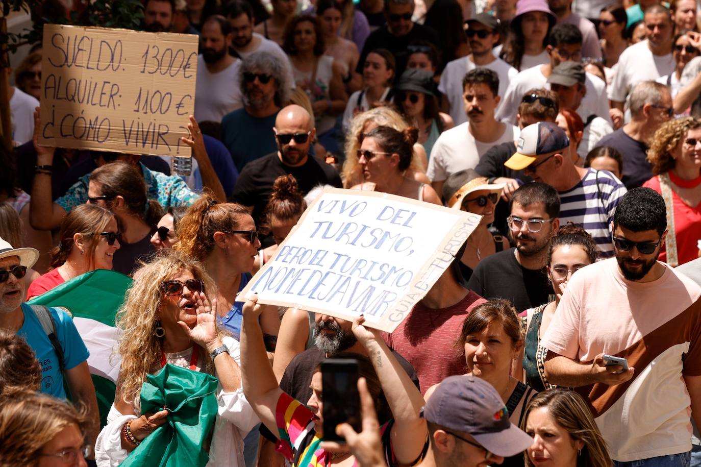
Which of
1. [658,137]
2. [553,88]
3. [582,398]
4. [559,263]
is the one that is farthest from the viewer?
[553,88]

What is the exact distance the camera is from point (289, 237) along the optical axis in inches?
346

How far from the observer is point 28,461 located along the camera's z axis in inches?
254

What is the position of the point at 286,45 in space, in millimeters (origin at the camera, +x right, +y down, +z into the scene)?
(-667, -1970, 20437)

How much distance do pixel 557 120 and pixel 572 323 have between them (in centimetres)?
640

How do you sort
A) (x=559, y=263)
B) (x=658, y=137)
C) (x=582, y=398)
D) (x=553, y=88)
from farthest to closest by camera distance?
(x=553, y=88) > (x=658, y=137) > (x=559, y=263) > (x=582, y=398)

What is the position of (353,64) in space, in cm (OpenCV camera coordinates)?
(3, -188, 2170)

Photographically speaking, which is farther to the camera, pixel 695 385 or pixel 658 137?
pixel 658 137

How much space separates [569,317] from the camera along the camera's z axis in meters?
9.01

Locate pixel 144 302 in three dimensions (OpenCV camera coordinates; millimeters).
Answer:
(-983, 331, 9305)

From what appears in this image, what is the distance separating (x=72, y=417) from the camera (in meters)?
6.71

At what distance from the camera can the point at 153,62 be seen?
45.5 ft

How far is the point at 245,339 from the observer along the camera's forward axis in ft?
27.5

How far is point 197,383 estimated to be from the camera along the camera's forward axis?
8812mm

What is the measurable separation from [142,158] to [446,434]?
28.7 ft

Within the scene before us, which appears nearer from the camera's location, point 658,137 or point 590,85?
point 658,137

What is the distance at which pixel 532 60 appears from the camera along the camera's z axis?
783 inches

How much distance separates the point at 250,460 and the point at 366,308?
102 inches

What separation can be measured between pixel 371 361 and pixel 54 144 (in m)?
6.44

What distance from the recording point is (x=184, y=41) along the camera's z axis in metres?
13.8

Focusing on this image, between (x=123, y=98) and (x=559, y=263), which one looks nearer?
(x=559, y=263)

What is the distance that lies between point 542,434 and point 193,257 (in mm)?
3354

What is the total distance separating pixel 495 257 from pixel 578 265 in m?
1.36
